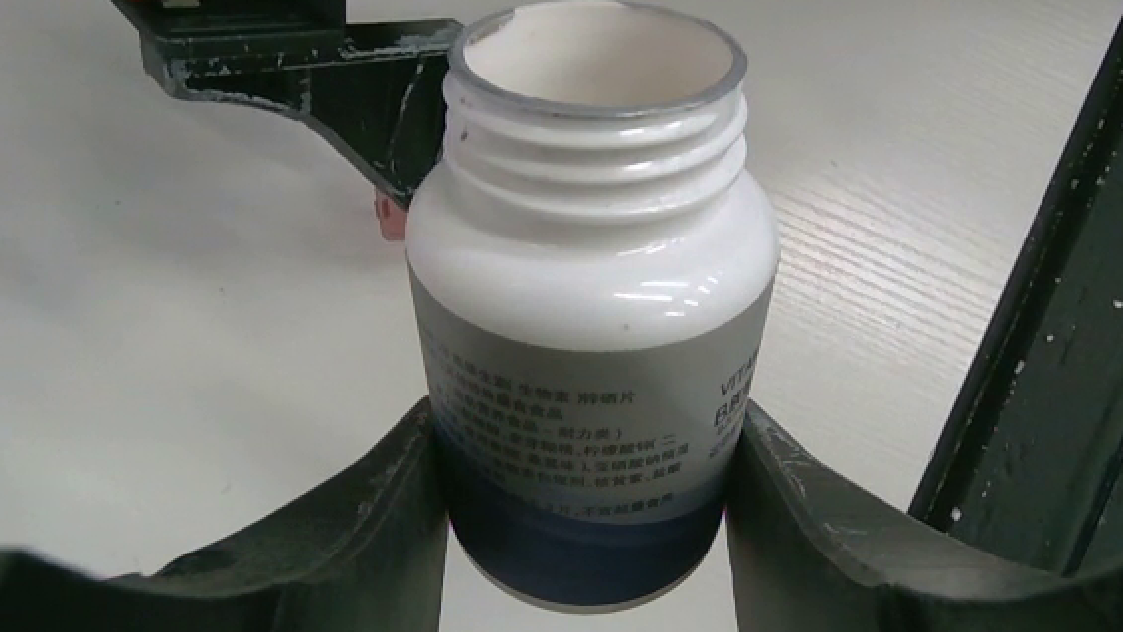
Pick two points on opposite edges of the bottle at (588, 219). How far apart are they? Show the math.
Actual span ≈ 9.4 cm
Opposite edges: (558, 3), (643, 601)
Span in pixels = √((643 - 558)² + (601 - 3)²) = 604 px
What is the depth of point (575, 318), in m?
0.091
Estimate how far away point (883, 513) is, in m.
0.090
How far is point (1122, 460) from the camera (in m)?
0.361
